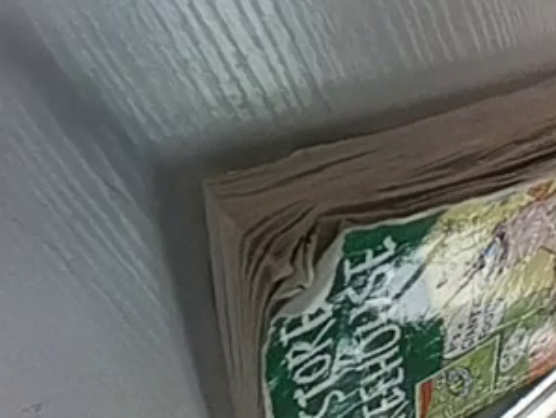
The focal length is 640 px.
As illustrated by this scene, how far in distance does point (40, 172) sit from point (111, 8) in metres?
0.04

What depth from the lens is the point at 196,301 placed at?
18.8 cm

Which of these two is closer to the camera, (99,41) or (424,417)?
(99,41)

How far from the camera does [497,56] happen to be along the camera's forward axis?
194 millimetres

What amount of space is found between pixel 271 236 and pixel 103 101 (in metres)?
0.05

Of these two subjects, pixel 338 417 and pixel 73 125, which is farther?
pixel 338 417

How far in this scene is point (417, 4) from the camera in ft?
0.56

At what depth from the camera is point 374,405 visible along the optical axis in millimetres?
205

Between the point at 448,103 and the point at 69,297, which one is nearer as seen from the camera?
the point at 69,297

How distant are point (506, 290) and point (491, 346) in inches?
1.12

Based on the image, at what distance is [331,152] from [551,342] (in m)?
0.14

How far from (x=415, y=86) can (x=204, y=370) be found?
0.365 ft

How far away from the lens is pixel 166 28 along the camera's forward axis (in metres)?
0.15

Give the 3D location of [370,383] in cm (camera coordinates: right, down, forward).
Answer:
(2.9, 5.6, 19.6)

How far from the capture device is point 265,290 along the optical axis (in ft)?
0.48

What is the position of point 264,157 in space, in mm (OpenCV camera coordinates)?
(-4, -14, 175)

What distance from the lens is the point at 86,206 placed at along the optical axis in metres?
0.16

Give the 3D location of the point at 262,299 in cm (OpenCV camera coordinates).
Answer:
(-0.4, 2.1, 14.9)

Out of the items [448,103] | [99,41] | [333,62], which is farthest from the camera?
[448,103]

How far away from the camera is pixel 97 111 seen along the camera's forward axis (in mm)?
149

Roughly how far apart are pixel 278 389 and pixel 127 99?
88mm

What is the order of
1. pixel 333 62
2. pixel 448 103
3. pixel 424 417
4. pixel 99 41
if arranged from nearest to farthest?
pixel 99 41 → pixel 333 62 → pixel 448 103 → pixel 424 417

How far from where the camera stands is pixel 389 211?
0.15 m
